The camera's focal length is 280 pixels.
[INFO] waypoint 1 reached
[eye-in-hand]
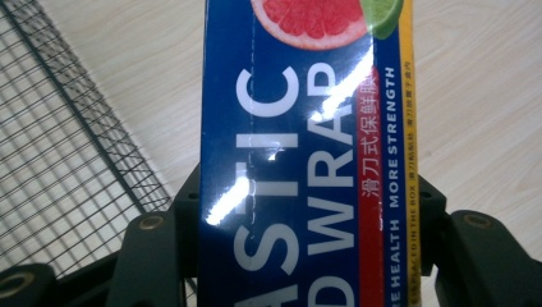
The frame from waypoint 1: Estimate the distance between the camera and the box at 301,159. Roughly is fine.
3 inches
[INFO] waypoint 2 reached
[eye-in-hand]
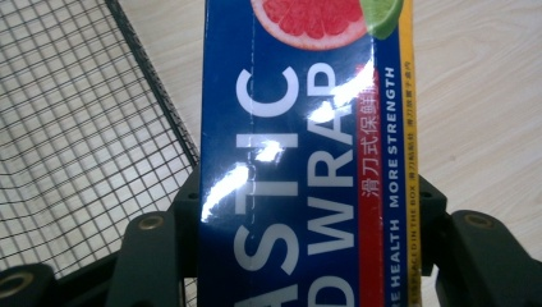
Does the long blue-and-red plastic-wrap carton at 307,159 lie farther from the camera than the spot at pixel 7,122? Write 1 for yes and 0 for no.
0
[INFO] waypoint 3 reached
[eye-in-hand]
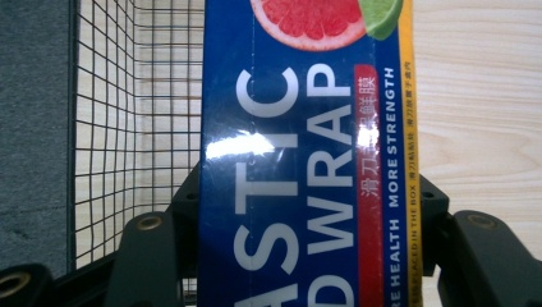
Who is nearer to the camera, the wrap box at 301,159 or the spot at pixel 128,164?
the wrap box at 301,159
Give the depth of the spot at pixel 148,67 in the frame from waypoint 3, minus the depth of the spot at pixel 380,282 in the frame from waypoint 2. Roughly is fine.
5 inches
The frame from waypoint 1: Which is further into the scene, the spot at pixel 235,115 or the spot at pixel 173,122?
the spot at pixel 173,122
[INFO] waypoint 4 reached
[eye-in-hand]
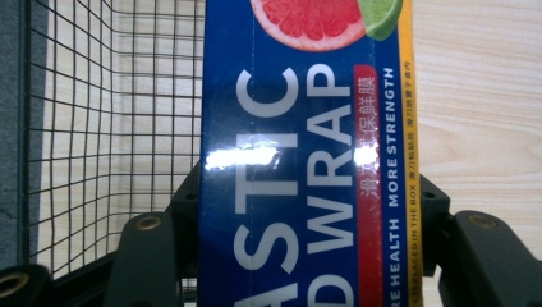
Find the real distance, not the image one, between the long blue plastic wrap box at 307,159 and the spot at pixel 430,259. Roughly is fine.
2 inches
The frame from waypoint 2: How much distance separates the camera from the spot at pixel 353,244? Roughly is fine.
3 inches
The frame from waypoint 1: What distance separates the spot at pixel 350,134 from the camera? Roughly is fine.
3 inches
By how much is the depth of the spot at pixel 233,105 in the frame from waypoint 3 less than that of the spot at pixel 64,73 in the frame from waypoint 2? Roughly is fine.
7 inches
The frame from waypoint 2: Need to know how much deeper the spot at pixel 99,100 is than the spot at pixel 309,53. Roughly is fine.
7 inches
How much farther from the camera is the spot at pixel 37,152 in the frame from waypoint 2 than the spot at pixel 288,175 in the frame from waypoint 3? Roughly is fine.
7 inches
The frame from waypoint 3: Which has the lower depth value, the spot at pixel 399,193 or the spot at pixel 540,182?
the spot at pixel 399,193
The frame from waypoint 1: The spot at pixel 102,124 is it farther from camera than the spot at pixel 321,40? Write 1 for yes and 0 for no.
1
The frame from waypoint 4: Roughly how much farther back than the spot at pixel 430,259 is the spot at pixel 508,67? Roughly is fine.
5 inches
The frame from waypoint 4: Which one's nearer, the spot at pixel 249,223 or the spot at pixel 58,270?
the spot at pixel 249,223
